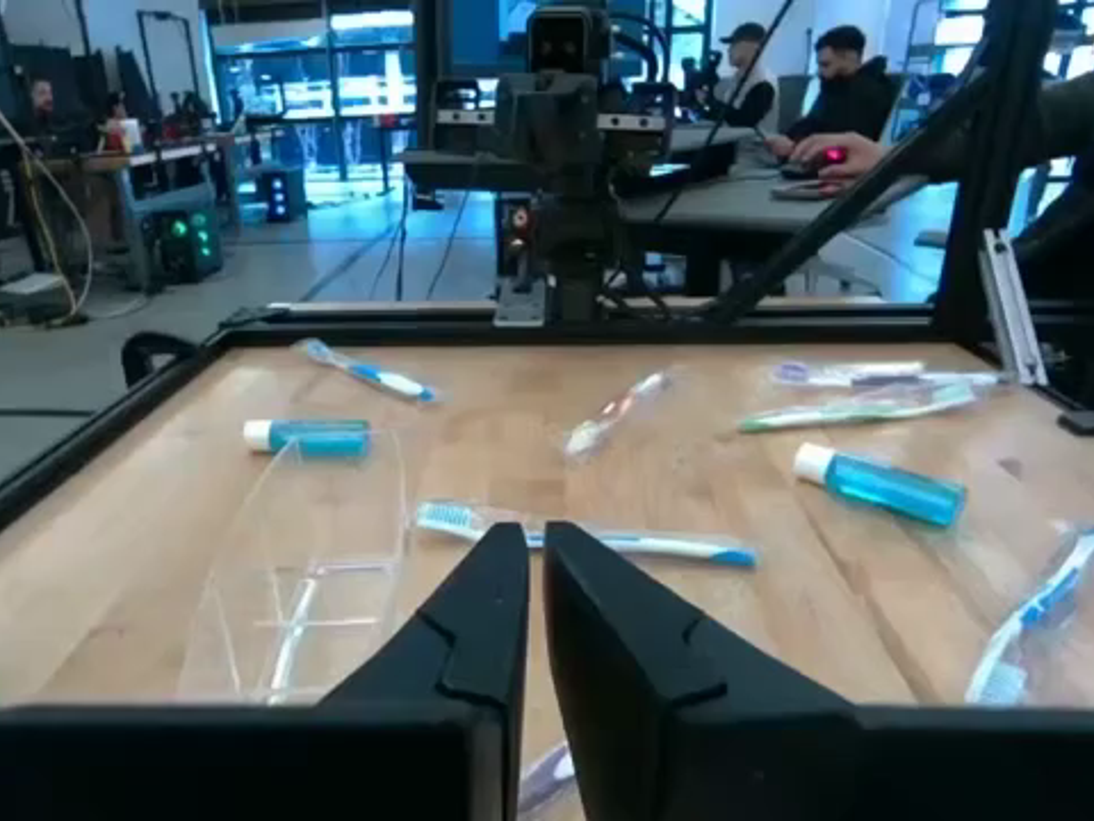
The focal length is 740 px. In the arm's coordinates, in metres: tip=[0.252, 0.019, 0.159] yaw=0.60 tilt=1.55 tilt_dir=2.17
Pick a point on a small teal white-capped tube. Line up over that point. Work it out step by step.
Small teal white-capped tube: pixel (921, 498)
Where the gripper would land: below the picture
Gap right in the picture ~ 0.240 m
Gap up in the picture ~ 0.271 m
Picture right, in the arm's axes = (cos(yaw), sin(yaw)) = (cos(0.60), sin(0.60)) = (0.825, 0.565)
Picture up, in the arm's axes = (-sin(yaw), cos(yaw)) = (-0.565, 0.825)
Move = gap right * picture right + gap up * picture up = 0.240 * (0.825, 0.565) + 0.271 * (-0.565, 0.825) = (0.045, 0.359) m
Target = tip + move = (0.252, 0.019) + (0.045, 0.359) = (0.297, 0.378) m
Length of the move = sqrt(0.045**2 + 0.359**2) = 0.362 m
Lined up before the move (within 0.02 m)? 0.362 >= 0.02, so no
